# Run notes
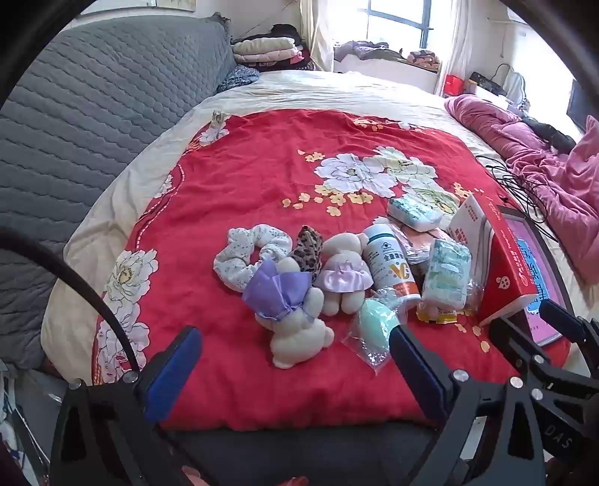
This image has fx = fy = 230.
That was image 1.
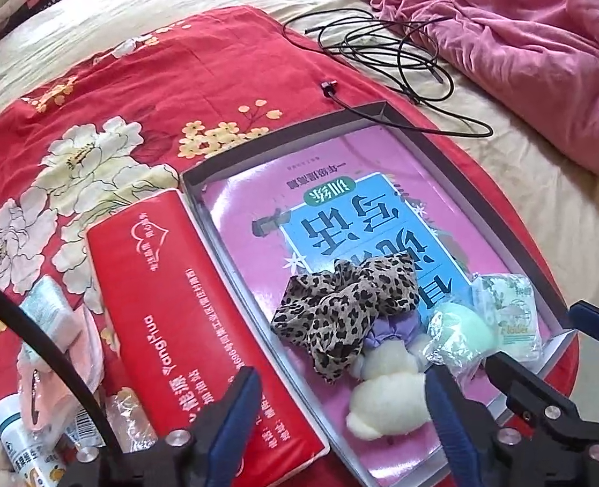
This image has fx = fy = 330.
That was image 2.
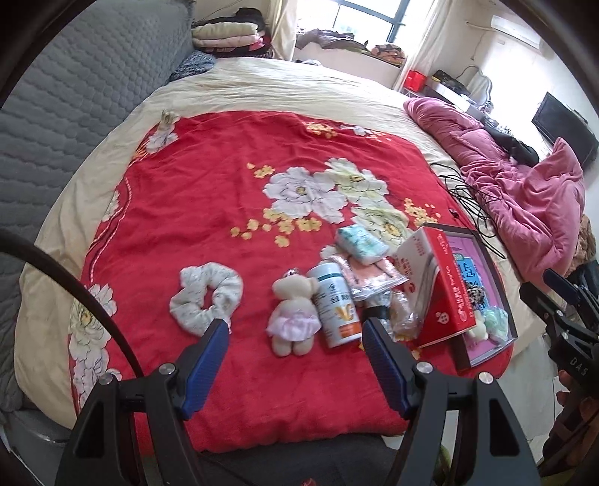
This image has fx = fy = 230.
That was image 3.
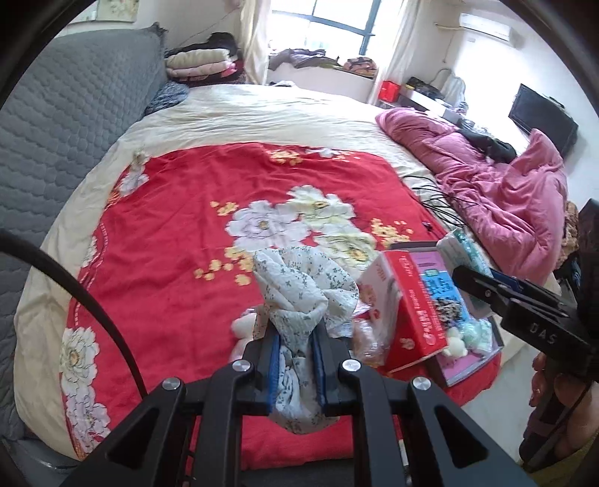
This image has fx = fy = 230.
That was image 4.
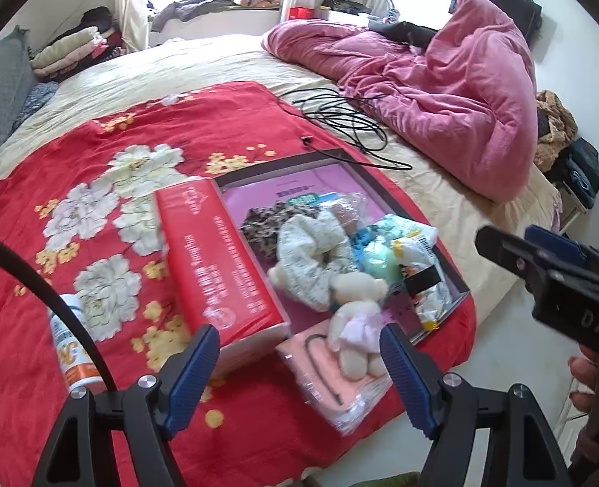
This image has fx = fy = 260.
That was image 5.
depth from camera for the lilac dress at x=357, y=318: 21.3 cm
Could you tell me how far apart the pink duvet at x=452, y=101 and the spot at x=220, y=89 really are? 57.0 cm
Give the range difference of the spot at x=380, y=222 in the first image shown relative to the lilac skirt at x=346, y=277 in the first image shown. 9.4 cm
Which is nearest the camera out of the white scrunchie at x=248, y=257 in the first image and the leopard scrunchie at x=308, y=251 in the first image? the leopard scrunchie
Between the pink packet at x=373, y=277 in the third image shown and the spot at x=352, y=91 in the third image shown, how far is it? 117.7 cm
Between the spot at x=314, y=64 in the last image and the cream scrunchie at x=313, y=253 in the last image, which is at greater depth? the spot at x=314, y=64 in the last image
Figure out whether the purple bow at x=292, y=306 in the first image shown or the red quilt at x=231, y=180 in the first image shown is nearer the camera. the purple bow
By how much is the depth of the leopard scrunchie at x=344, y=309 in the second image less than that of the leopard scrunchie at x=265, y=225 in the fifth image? 11.2 cm
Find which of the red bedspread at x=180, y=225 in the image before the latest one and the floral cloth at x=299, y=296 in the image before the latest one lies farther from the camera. the red bedspread
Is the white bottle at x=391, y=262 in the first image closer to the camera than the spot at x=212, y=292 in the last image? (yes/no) no
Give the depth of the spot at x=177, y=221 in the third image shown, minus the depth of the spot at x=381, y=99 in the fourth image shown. -198.5 cm
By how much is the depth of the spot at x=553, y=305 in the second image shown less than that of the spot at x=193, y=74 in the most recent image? 49.4 cm
